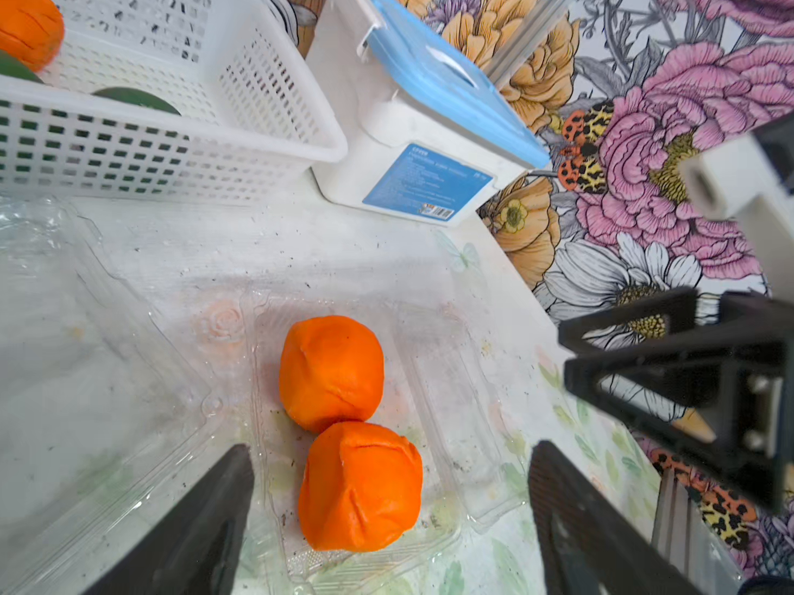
How wide does the orange fruit seen at [361, 482] measure?
Answer: Looks like 7.2 cm.
Give me the direct distance from the container seen at [441, 143] to the white basket seen at [174, 32].
Answer: It comes to 31.1 cm.
Now determine: the container seen at [441, 143] or the orange fruit seen at [361, 482], which is farther from the camera?
Answer: The container.
